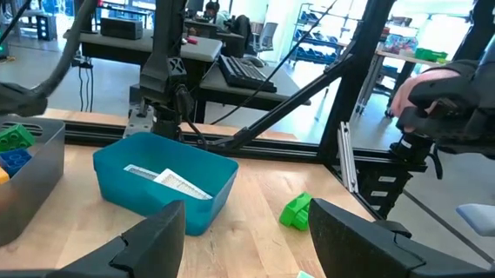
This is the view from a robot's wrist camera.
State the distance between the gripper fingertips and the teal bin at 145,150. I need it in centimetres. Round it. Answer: 40
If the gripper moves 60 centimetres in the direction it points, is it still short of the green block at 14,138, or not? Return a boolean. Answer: False
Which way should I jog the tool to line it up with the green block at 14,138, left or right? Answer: left
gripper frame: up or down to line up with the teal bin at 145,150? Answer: down
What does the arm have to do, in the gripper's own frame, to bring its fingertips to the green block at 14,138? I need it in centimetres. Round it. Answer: left by 30 / down by 5 / forward by 28
